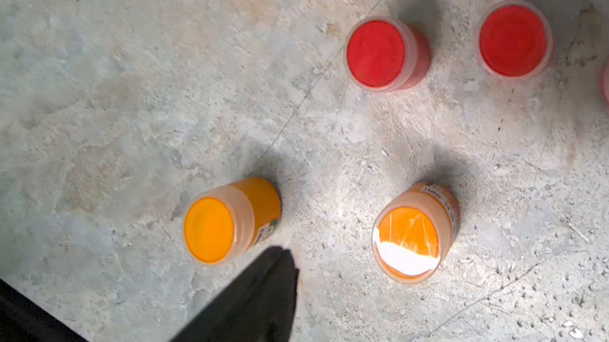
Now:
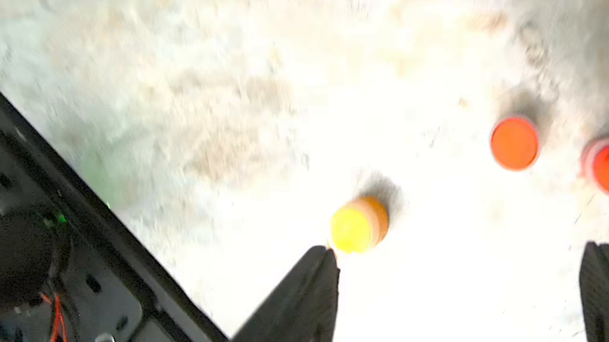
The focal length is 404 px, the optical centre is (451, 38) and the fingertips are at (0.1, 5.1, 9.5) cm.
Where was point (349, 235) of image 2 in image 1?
[207, 239]
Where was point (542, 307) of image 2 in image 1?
[481, 248]
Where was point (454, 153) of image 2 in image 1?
[336, 92]
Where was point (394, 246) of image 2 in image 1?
[290, 228]
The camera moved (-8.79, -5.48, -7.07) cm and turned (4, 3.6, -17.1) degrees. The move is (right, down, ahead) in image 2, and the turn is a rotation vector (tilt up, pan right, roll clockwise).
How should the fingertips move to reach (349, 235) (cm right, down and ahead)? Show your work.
In image 1: (207, 239)
Lens distortion: small
Without the rotation = (207, 239) rotated by (-4, -3.6, 17.1) degrees = (105, 193)
Parallax in x = 105 - 349 = -244 px
Pixels from centre = 105 - 451 = -346 px
Depth = (focal length * move right - pixels from centre * move ahead) / parallax = (404 * (-8.79) - (-346) * (-7.07)) / (-244) = (-3551.16 - 2446.22) / (-244) = -5997.38 / (-244) = 24.6 cm
Right of the camera ~ -6.2 cm
Down from the camera ~ 11.3 cm
Offset = (right, down, depth) - fingertips = (-6.2, 11.3, 24.6) - (0.1, 5.1, 9.5) = (-6.3, 6.2, 15.1) cm
Would closing now pinch that exact spot? no
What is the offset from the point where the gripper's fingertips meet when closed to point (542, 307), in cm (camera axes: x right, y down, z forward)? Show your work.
In image 1: (481, 248)
Lens distortion: small
Without the rotation = (481, 248) rotated by (-4, -3.6, 17.1) degrees = (387, 281)
Parallax in x = 387 - 542 = -155 px
Pixels from centre = 387 - 451 = -64 px
Depth = (focal length * move right - pixels from centre * move ahead) / parallax = (404 * (-8.79) - (-64) * (-7.07)) / (-155) = (-3551.16 - 452.48) / (-155) = -4003.64 / (-155) = 25.8 cm
Right of the camera ~ 5.8 cm
Down from the camera ~ 16.1 cm
Offset = (right, down, depth) - fingertips = (5.8, 16.1, 25.8) - (0.1, 5.1, 9.5) = (5.7, 11.0, 16.3) cm
Would closing now pinch that exact spot? no
